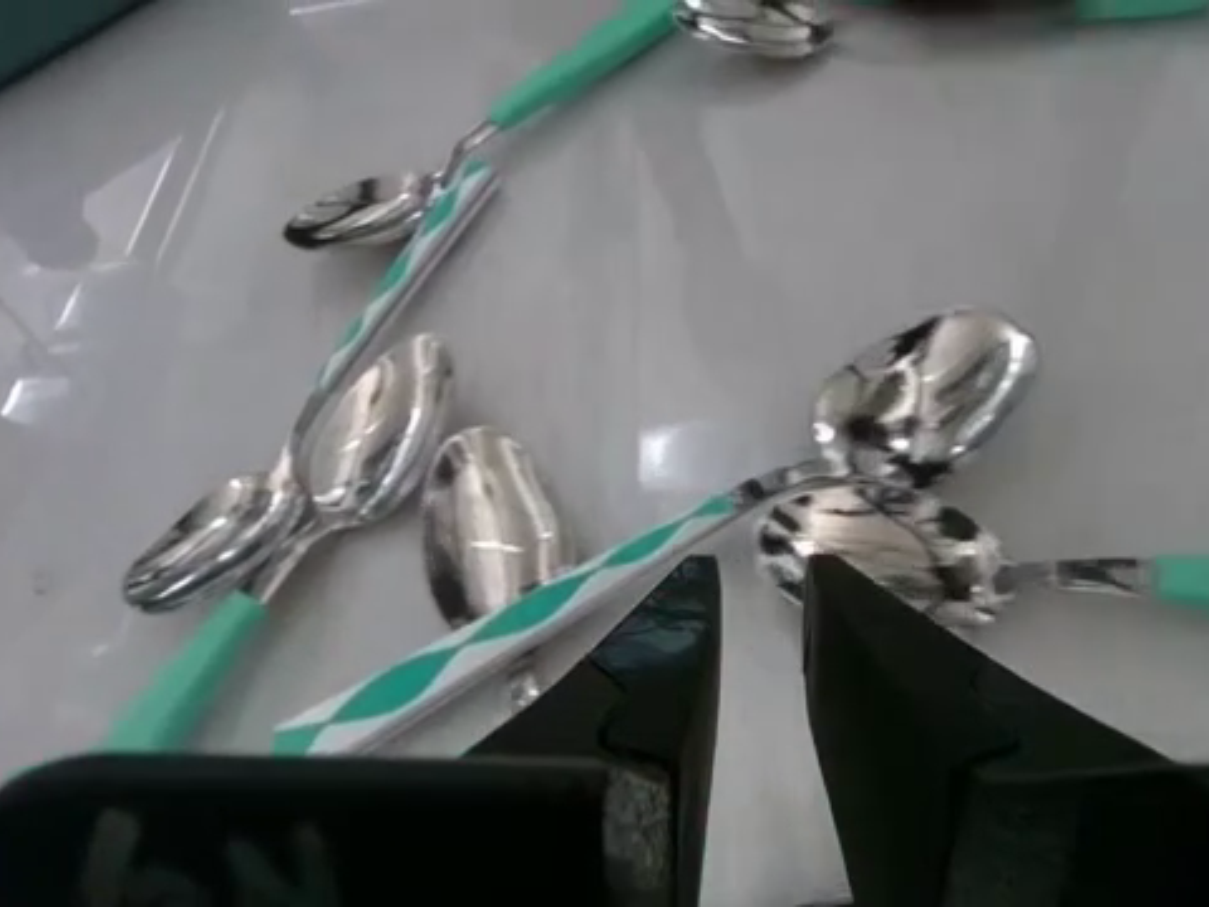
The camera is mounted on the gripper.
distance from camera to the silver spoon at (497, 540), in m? 0.198 m
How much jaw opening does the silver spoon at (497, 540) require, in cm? 3.3 cm
